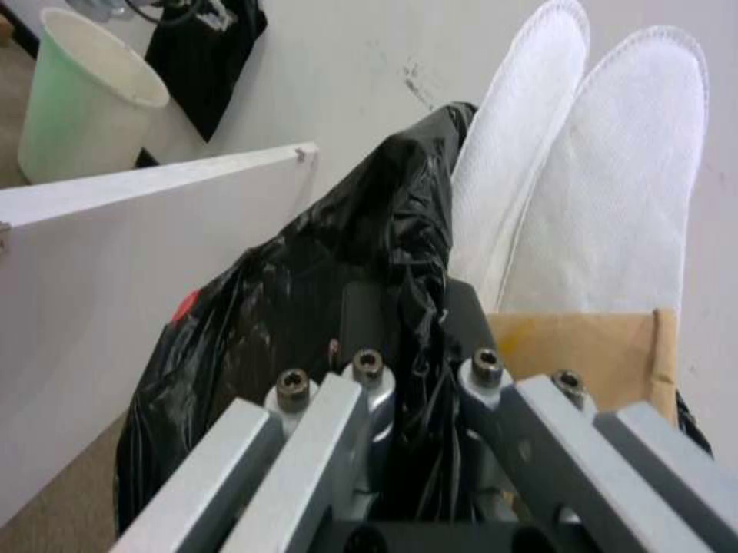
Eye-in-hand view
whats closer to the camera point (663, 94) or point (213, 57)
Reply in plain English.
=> Point (663, 94), I think.
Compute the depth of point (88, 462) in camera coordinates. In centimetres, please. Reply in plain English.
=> Looks like 56.9 cm.
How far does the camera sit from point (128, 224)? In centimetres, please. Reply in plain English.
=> It's roughly 37.6 cm from the lens.
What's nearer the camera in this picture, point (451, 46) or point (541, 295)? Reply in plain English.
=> Point (541, 295) is the nearer one.
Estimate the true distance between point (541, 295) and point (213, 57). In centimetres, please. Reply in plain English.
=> I get 101.5 cm.
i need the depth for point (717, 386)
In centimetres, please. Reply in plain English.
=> Maybe 100.8 cm.
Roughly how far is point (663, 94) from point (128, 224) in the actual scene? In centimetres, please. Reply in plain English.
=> Roughly 43.2 cm in a straight line.
